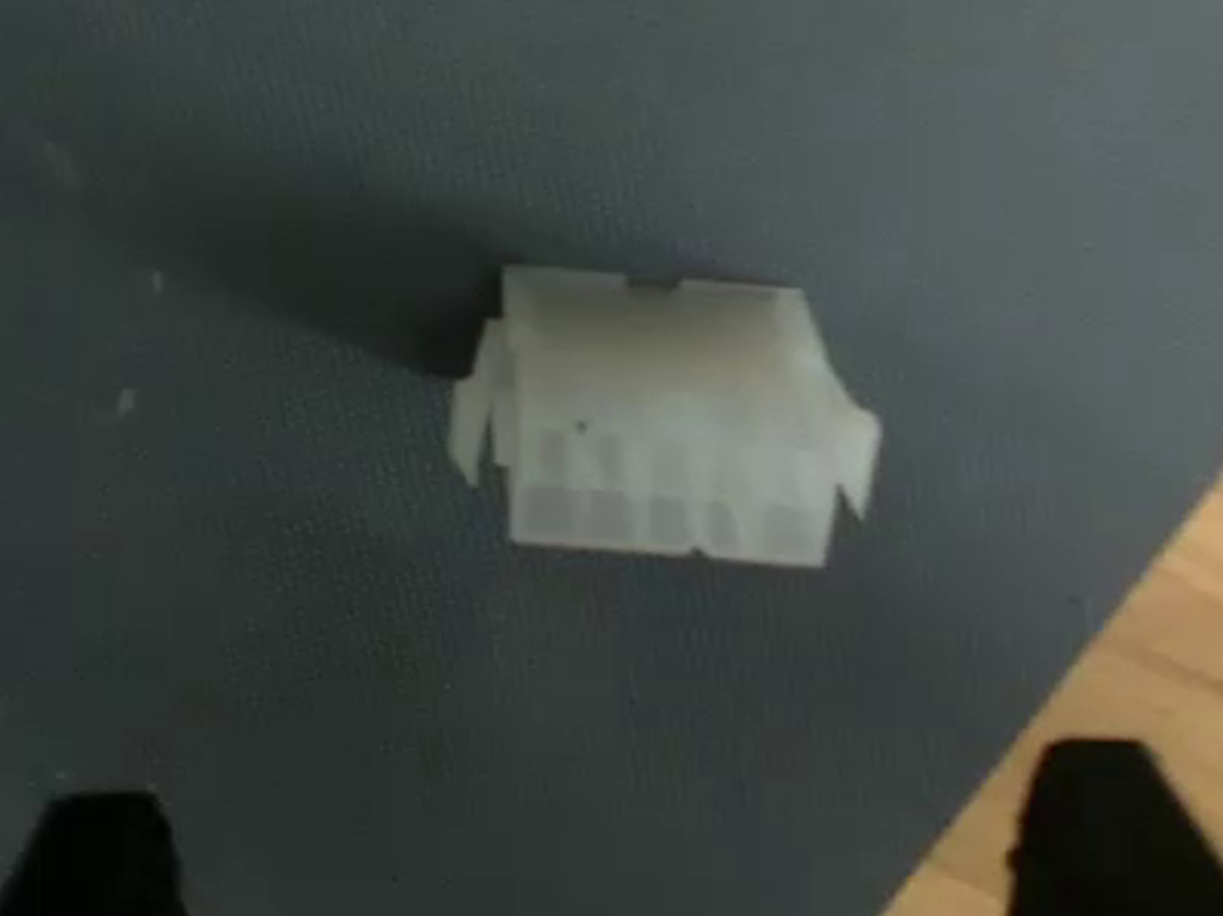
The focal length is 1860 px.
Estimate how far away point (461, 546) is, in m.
0.16
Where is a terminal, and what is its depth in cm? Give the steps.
Location: (660, 421)
Edge pixels: (451, 399), (882, 434)
Span in the image = √((882 - 451)² + (434 - 399)²) = 432 px
Real span ≈ 3.1 cm
Depth = focal length × real span / span in the image = 1860 × 3.1 / 432 = 13.3 cm
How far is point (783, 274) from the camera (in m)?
0.15
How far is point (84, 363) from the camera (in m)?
0.15
